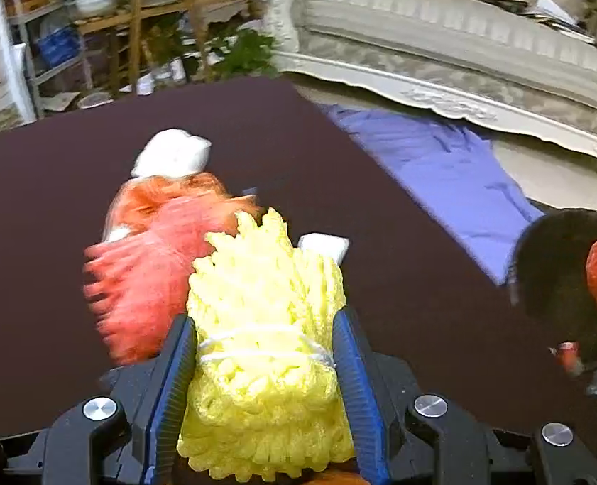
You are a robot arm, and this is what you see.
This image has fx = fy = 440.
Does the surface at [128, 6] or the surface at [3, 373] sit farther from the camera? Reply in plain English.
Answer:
I'd go with the surface at [128, 6].
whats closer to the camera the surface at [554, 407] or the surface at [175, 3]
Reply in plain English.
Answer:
The closer one is the surface at [554, 407].
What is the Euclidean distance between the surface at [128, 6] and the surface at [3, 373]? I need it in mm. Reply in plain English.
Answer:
roughly 1334 mm
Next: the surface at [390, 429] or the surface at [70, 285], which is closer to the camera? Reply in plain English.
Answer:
Pretty sure it's the surface at [390, 429].
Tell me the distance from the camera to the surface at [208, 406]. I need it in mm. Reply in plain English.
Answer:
That's 100 mm.
